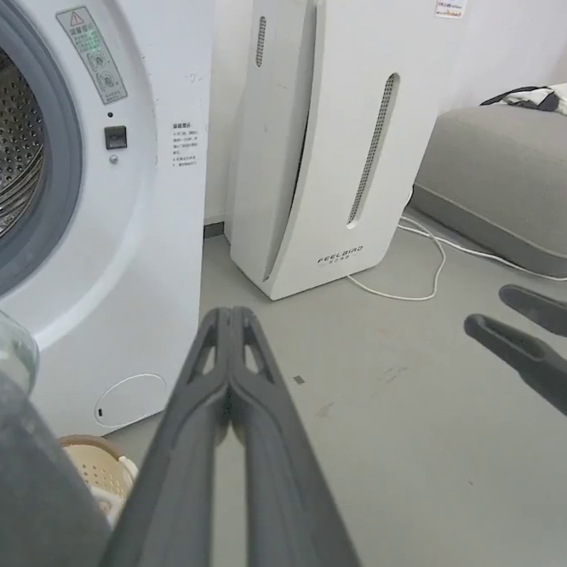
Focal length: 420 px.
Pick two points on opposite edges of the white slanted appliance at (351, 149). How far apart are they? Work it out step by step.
True size ≈ 39.1 cm
Edges: (239, 135), (420, 159)
Size in the image = √((420 − 239)² + (159 − 135)²) = 183 px
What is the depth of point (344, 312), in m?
0.997
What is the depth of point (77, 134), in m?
0.389
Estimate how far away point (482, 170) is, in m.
1.298
